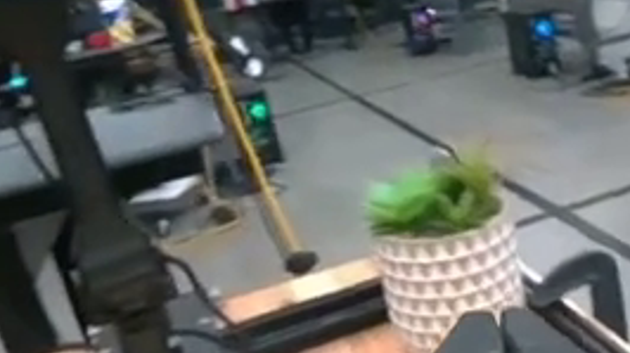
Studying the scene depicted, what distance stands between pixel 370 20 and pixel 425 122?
6.428ft

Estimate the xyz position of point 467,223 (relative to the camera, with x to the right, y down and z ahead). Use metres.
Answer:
(0.137, 0.042, 0.667)

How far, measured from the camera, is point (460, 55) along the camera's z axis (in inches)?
276.83

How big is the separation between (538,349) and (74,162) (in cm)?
65.6

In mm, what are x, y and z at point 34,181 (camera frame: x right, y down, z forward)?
(-404, 9, 1194)

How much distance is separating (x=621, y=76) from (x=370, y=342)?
468.4 centimetres

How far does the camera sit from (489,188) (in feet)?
2.23

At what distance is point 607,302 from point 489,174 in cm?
18.2

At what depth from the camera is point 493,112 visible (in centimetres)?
500.0

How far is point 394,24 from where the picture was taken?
22.680ft

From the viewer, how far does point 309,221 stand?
3874 millimetres

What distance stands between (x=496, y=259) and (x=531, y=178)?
312.1 centimetres

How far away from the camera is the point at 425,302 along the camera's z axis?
673 mm

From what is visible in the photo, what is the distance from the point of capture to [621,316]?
72.4 cm

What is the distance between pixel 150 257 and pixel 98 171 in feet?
0.29

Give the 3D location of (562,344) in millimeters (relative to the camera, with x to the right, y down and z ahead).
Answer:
(30, 20, 87)

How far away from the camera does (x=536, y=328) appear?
94 mm

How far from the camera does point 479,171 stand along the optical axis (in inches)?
27.07
